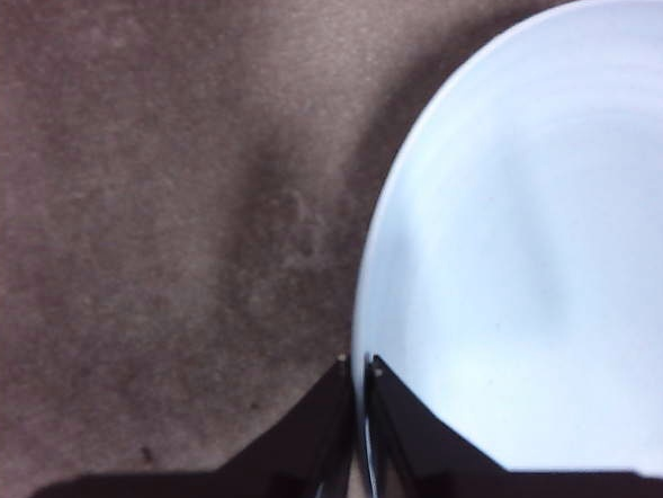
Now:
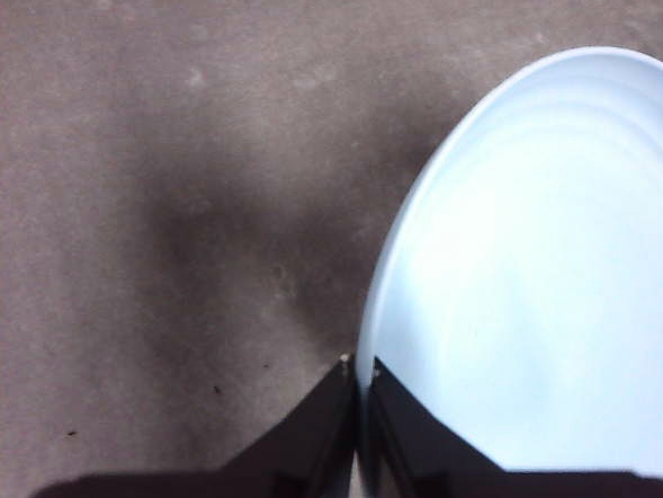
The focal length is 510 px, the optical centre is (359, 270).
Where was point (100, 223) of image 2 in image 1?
out of view
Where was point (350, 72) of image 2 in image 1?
out of view
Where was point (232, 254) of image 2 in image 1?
[190, 153]
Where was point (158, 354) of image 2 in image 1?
[19, 370]
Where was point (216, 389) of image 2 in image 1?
[149, 449]
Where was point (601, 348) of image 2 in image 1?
out of view
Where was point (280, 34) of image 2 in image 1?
out of view
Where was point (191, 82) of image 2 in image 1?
out of view
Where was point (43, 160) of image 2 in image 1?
out of view
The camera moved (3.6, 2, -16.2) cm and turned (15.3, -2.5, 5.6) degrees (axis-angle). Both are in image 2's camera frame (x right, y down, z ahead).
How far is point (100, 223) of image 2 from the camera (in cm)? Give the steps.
In image 1: out of view, so can't triangulate
Depth ≈ 29.9 cm
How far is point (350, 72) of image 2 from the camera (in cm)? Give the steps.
In image 1: out of view, so can't triangulate
Depth ≈ 35.8 cm
